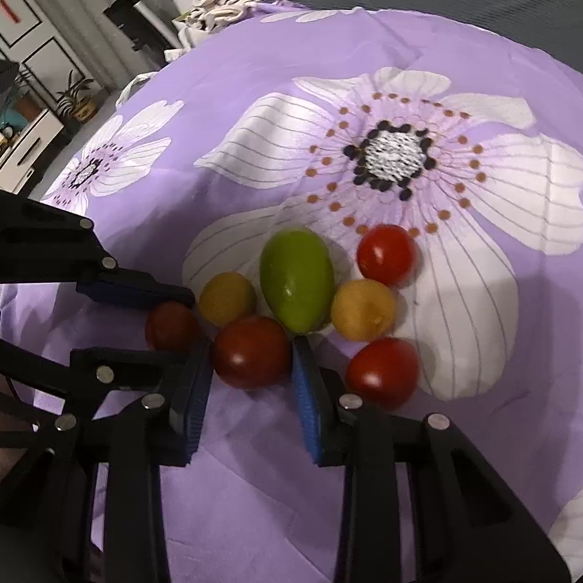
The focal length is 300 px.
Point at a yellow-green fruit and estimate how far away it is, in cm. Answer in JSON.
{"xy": [227, 298], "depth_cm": 12.7}
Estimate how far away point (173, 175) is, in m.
0.186
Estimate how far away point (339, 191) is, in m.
0.150
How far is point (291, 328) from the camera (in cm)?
11.8
